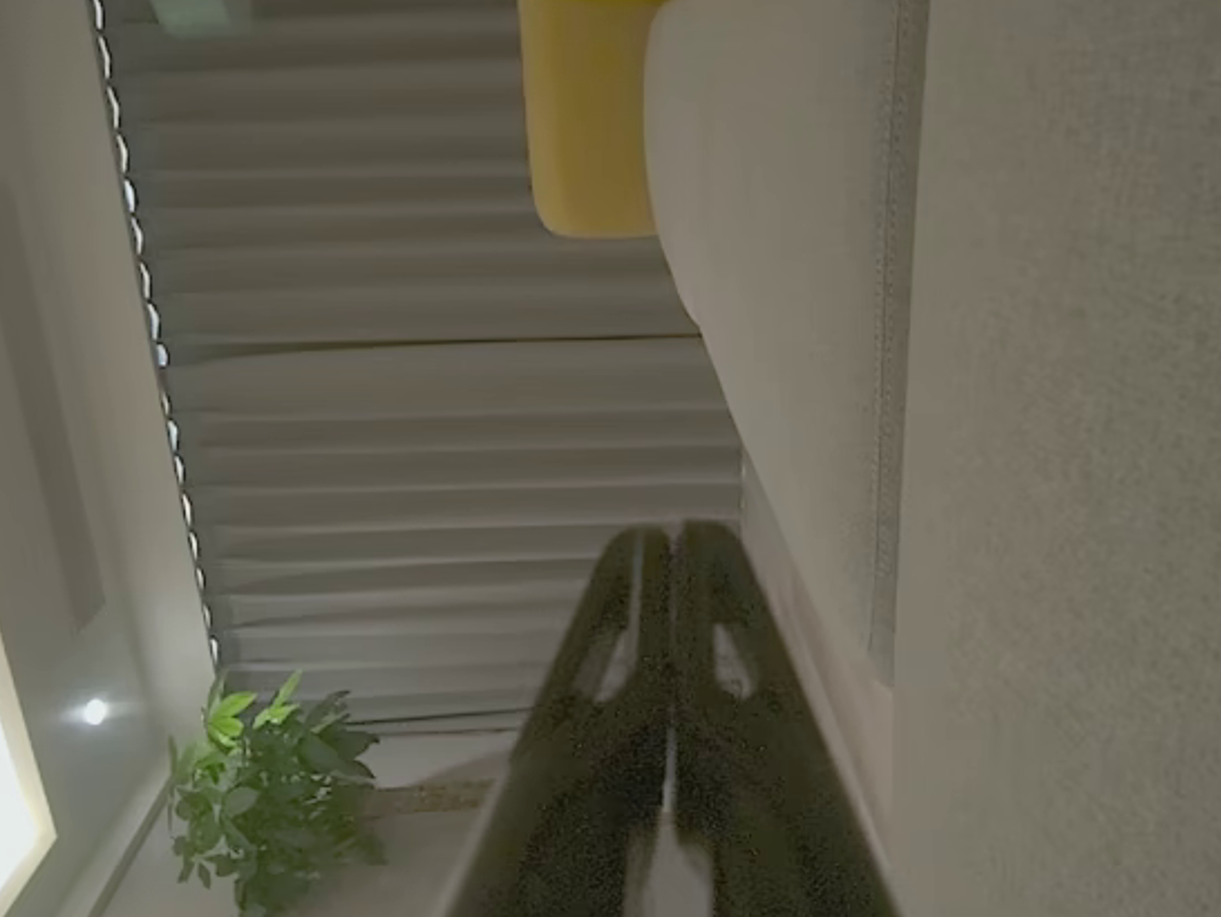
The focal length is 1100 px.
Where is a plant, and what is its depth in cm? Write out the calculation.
Position in the image: (267, 770)
Endpoints: (184, 866), (356, 727)
Span in the image = sqrt((356 - 184)^2 + (866 - 727)^2) = 221 px
Actual span: about 66.7 cm
Depth = focal length * actual span / span in the image = 1100 * 66.7 / 221 = 332.0 cm
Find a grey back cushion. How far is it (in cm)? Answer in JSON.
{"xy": [794, 32], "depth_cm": 73.9}
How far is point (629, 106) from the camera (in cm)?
280.5
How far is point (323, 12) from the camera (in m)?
3.54
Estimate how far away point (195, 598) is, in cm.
412.3
